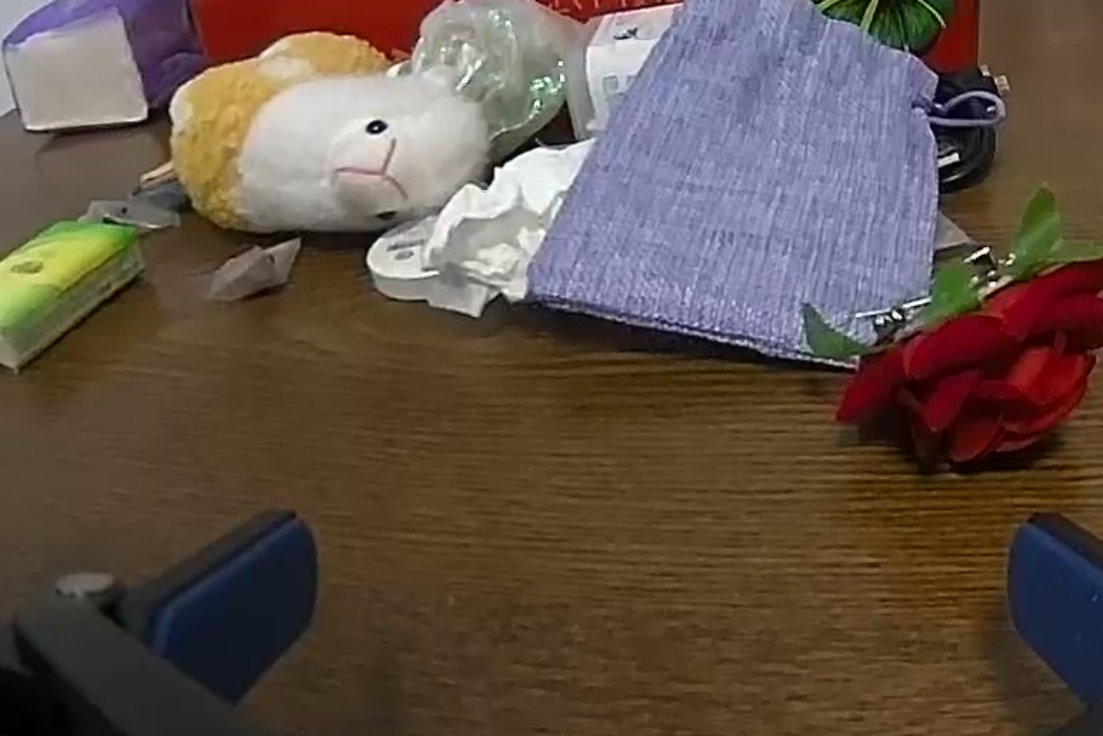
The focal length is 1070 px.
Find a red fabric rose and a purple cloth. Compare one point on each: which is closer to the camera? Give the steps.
Red fabric rose: at (990, 378), depth ~ 19.4 cm
Purple cloth: at (760, 177), depth ~ 29.0 cm
Comparison: 19.4 < 29.0
Closer to the camera: red fabric rose
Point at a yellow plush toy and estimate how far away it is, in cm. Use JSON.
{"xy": [300, 139], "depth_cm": 32.1}
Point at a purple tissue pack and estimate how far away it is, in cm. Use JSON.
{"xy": [102, 56], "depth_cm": 49.2}
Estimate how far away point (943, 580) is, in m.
0.19
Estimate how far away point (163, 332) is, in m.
0.31
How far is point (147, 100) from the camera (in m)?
0.50
